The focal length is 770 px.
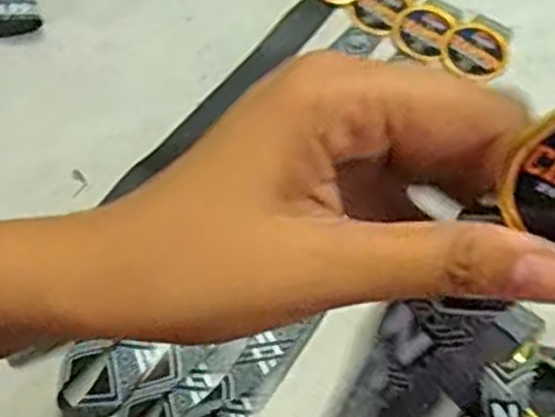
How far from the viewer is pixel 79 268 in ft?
0.692

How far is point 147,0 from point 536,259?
19.20 inches

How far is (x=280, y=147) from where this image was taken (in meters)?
0.194

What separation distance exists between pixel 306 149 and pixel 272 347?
30.0cm

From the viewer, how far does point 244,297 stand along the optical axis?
196mm

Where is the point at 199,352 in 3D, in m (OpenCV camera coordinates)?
(-0.049, 0.089, 0.468)

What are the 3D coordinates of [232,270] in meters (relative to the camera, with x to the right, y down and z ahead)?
(-0.012, 0.016, 0.196)

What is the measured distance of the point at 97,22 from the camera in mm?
595

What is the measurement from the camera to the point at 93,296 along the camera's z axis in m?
0.205

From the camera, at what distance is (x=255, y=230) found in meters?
0.195

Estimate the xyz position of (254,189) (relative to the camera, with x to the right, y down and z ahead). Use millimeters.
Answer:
(-7, -5, 195)

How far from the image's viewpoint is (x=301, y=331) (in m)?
0.486

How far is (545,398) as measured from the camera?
18.83 inches

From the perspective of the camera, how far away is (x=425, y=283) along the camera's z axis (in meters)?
0.196
